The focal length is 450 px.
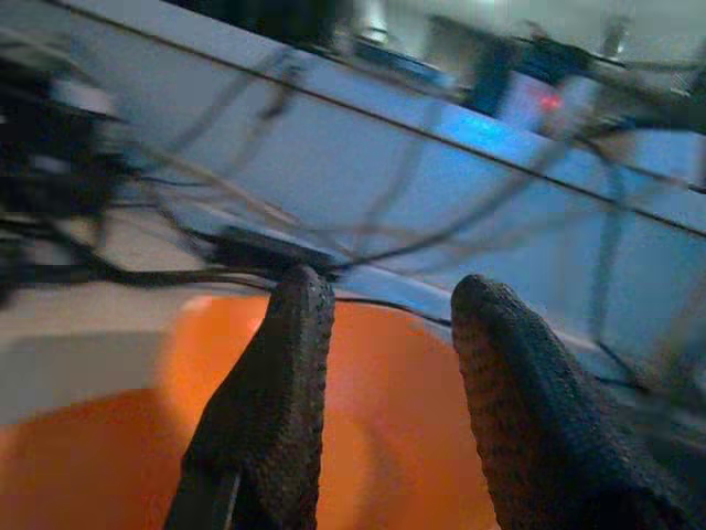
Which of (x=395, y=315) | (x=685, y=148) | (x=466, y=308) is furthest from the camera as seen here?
(x=685, y=148)

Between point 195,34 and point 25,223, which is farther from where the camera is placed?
point 195,34

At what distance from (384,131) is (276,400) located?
441 millimetres

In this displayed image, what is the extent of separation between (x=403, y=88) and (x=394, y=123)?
0.115 ft

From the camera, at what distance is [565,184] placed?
468 millimetres

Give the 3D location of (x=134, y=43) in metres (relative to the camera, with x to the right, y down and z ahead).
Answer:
(-0.242, -0.249, 0.475)

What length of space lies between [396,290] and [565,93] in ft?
0.919

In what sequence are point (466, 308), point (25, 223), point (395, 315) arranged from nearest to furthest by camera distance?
1. point (466, 308)
2. point (395, 315)
3. point (25, 223)

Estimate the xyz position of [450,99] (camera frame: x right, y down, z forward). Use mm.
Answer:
(94, -173, 442)

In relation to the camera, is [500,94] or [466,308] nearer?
[466,308]

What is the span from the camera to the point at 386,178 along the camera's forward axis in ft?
1.581

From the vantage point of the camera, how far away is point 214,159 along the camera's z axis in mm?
500

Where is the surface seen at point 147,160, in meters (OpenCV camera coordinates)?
(-0.238, -0.128, 0.501)

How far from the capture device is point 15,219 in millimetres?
353

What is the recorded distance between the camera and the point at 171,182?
0.499 m

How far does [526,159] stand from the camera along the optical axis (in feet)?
1.490

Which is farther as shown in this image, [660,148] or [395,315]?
[660,148]

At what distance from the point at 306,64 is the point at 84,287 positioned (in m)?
0.291

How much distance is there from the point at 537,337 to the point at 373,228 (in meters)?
0.433

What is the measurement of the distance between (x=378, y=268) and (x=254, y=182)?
0.563 feet

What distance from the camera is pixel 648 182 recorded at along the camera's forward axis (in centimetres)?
44.8

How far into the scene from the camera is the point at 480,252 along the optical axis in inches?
19.60

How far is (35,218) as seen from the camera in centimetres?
36.2
